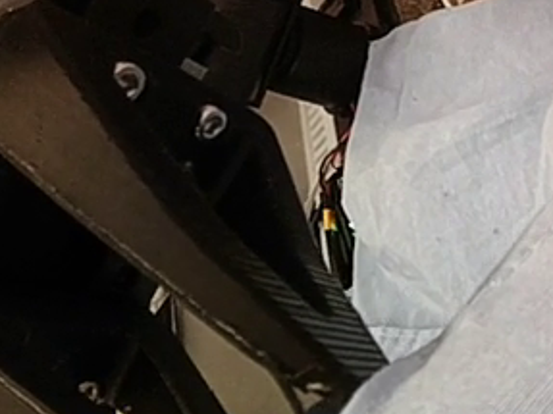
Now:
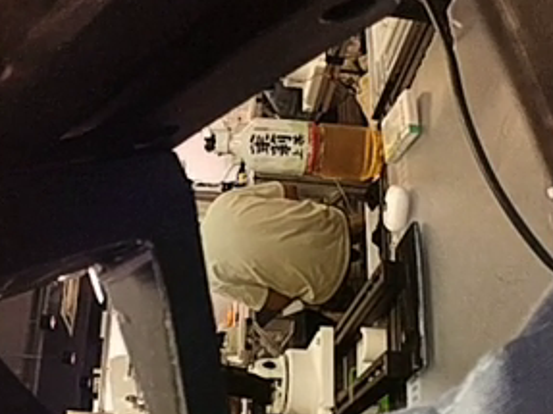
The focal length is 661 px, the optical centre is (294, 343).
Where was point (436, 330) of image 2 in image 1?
hidden
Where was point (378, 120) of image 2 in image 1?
hidden
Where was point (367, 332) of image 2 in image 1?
hidden
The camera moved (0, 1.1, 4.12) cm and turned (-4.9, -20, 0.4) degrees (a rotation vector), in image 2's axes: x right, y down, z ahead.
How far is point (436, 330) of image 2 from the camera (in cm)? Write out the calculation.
Match in image 1: hidden, so can't triangulate
Depth ≈ 63.2 cm
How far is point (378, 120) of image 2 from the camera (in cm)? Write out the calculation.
Match in image 1: hidden, so can't triangulate
Depth ≈ 89.8 cm
